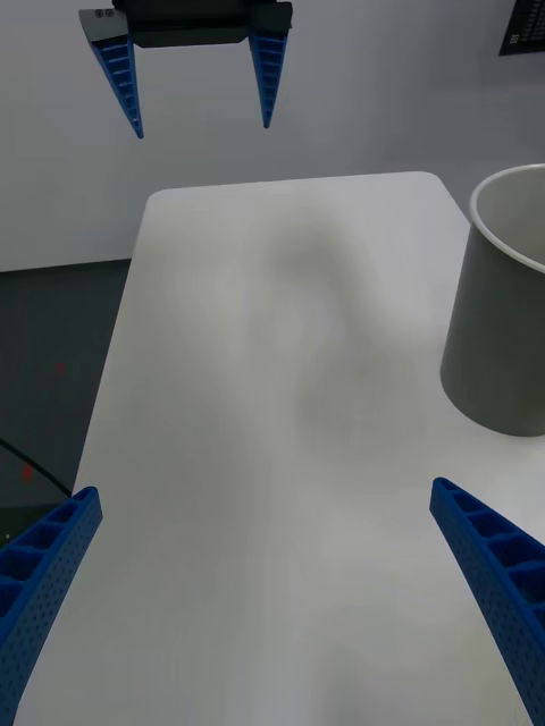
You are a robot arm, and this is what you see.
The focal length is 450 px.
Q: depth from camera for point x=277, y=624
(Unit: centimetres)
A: I'd estimate 39.0 centimetres.
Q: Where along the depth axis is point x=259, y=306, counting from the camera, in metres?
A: I'd estimate 0.676 metres.
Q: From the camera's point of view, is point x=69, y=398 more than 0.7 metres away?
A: Yes
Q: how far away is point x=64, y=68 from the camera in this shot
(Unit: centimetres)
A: Around 143.9 centimetres.
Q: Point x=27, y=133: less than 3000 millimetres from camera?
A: Yes
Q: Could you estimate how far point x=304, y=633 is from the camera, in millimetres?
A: That's 384 millimetres.
